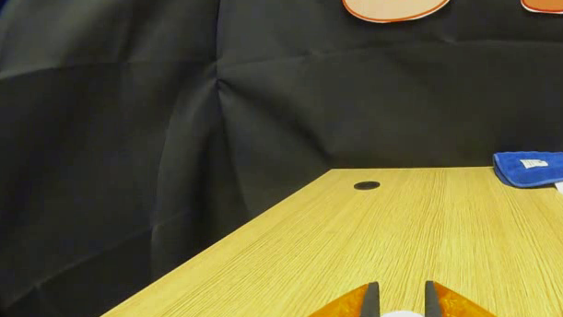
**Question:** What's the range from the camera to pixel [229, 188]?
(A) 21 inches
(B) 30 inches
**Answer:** (B) 30 inches

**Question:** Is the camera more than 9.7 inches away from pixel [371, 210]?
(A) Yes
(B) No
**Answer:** (A) Yes

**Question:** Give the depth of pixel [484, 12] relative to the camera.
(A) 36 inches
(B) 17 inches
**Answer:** (B) 17 inches

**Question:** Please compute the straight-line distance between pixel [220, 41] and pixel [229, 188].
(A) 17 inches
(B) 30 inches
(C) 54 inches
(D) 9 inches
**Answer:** (A) 17 inches

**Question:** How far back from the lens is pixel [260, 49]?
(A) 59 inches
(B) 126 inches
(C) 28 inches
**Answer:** (C) 28 inches

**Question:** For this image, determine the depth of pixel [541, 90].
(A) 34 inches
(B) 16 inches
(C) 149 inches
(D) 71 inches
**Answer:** (B) 16 inches

